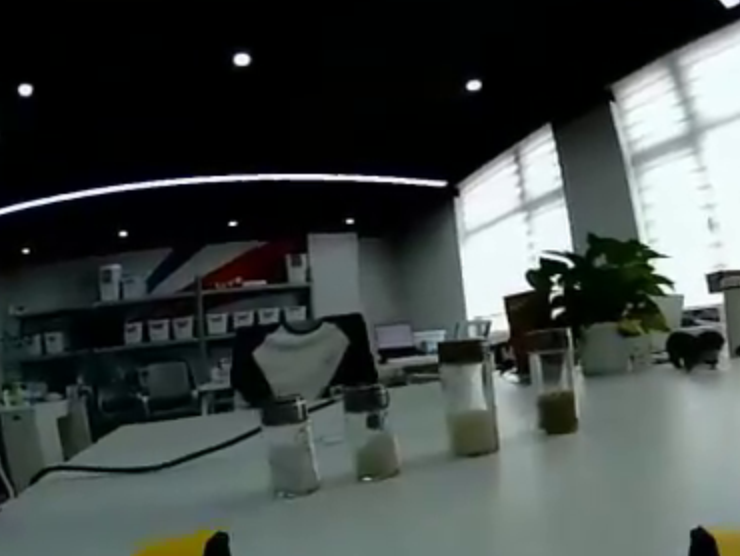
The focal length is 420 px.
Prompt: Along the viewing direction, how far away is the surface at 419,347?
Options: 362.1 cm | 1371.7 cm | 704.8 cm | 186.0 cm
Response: 362.1 cm

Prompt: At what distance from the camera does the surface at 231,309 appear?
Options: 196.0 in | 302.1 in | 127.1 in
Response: 196.0 in

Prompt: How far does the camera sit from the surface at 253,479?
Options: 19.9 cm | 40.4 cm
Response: 40.4 cm

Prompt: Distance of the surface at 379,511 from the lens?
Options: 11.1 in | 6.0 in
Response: 11.1 in

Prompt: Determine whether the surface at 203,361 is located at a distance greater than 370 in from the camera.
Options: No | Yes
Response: No

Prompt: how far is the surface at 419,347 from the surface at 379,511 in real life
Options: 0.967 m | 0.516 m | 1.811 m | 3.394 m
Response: 3.394 m

